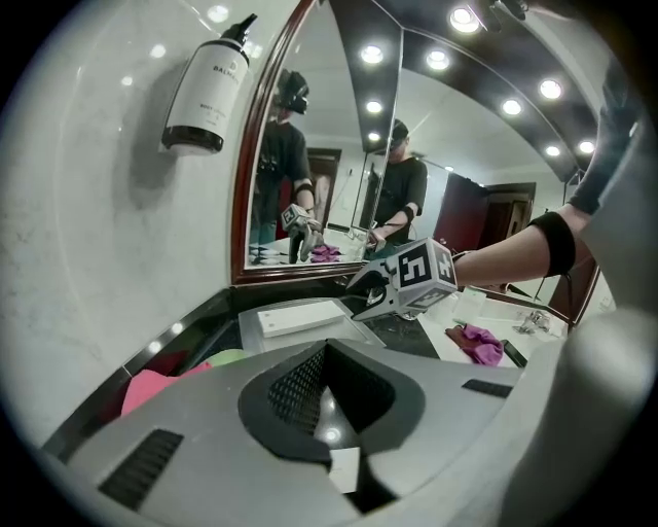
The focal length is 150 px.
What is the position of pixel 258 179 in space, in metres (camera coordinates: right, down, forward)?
(-0.121, -0.150, 0.255)

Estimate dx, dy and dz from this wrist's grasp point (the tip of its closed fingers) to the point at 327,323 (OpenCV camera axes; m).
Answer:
(-0.001, 0.086, 0.219)

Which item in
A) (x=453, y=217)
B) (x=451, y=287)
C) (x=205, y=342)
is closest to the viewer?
(x=451, y=287)

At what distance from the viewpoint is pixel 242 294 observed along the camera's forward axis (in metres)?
0.31

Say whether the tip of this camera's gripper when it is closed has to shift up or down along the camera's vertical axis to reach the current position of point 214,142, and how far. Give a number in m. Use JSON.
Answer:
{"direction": "up", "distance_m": 0.161}

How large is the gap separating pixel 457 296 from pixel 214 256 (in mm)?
706

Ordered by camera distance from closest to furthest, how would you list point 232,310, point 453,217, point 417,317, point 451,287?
1. point 451,287
2. point 232,310
3. point 417,317
4. point 453,217

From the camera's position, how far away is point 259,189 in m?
0.27

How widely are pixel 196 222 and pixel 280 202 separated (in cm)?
16.5

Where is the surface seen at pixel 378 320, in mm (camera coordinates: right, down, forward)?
(164, 180, 435)

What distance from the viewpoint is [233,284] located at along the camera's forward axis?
0.29 metres

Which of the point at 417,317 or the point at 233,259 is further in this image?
the point at 417,317

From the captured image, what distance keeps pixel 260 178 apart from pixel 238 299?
0.829ft

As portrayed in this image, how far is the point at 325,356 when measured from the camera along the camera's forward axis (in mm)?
97

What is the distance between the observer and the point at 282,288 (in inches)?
14.57

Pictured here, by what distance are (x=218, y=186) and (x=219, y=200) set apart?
0.02 m

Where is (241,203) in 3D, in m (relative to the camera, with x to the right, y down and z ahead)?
(-0.147, -0.102, 0.246)

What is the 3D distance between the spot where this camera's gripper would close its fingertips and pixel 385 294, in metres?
0.18

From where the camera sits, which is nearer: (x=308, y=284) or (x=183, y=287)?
(x=183, y=287)

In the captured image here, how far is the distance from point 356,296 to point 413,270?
14.66 inches

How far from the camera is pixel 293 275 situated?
1.205 feet

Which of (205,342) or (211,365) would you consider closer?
(211,365)

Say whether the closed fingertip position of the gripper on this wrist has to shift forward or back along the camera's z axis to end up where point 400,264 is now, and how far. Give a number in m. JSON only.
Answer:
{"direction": "forward", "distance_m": 0.106}

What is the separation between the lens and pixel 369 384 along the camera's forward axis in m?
0.06

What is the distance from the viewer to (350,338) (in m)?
0.30

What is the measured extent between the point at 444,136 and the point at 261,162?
2.04 metres

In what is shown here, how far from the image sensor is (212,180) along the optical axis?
0.18 m
